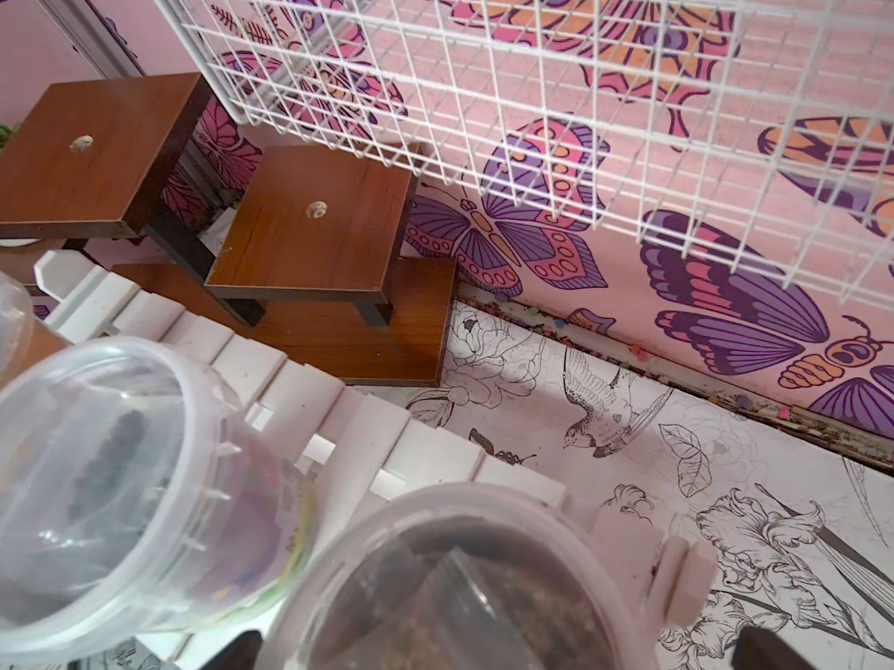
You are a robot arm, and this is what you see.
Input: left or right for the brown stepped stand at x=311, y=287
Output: That's left.
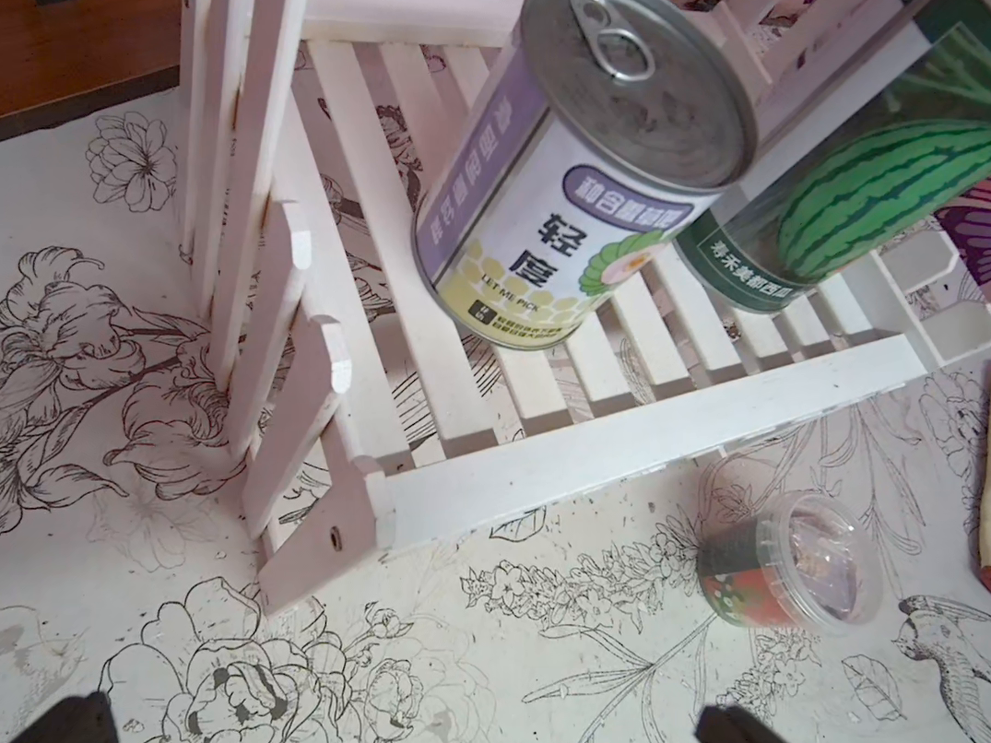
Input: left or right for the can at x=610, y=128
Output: That's right.
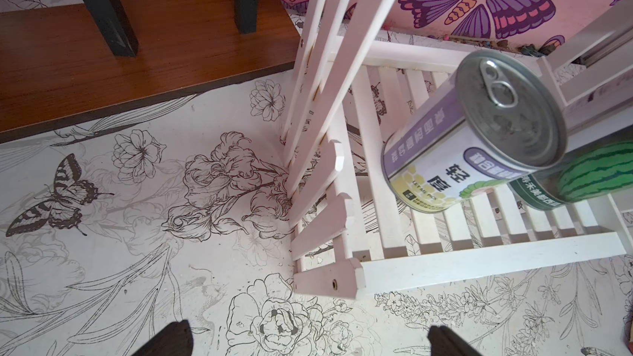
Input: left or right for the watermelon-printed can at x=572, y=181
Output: That's right.
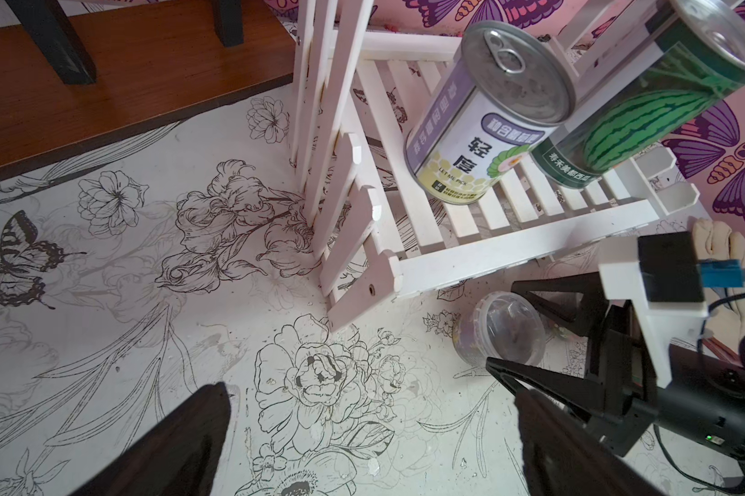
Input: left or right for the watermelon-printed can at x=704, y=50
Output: That's right.
